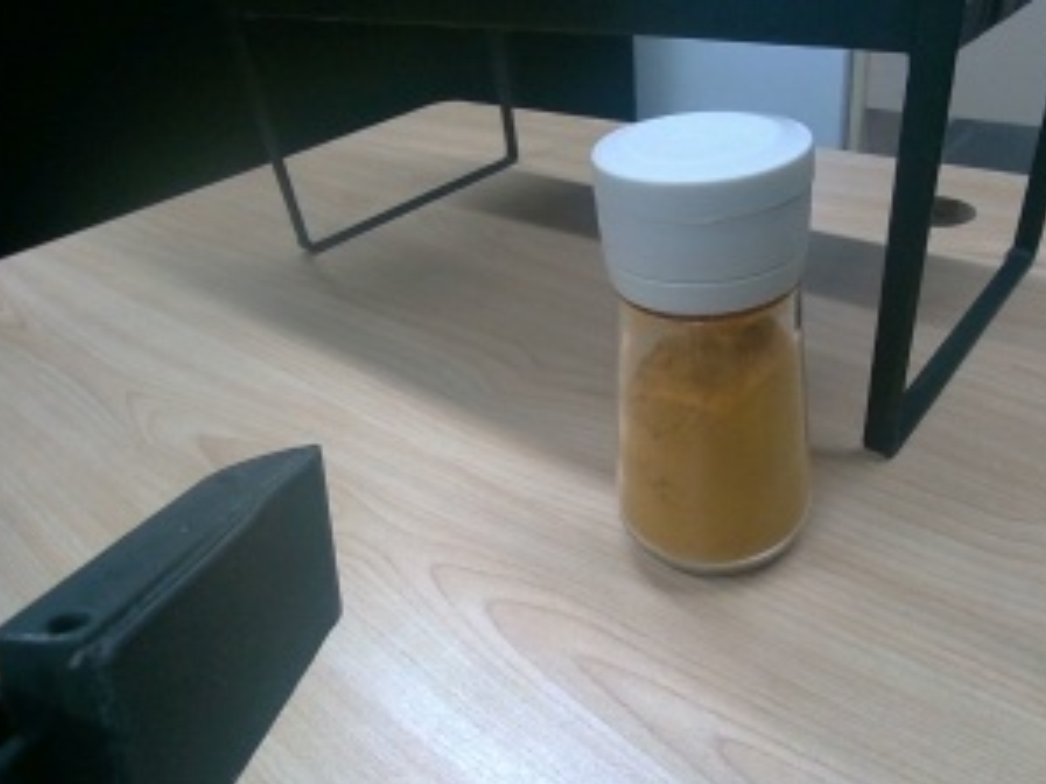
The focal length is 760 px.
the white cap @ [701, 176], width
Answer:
5.8 centimetres
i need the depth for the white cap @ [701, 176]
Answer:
19.6 centimetres
